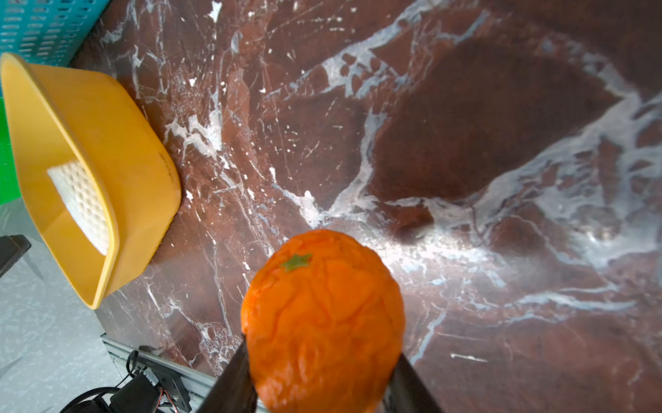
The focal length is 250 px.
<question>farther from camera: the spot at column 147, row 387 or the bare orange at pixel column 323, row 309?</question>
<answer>The spot at column 147, row 387</answer>
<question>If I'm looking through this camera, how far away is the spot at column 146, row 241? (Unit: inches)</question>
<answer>Approx. 9 inches</answer>
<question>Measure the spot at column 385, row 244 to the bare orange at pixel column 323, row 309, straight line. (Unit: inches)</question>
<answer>Approx. 3 inches</answer>
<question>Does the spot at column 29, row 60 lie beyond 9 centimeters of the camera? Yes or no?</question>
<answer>Yes</answer>
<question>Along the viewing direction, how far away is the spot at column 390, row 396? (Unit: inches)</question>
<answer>Approx. 3 inches</answer>
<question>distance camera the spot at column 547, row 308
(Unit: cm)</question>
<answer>Approx. 12 centimeters</answer>
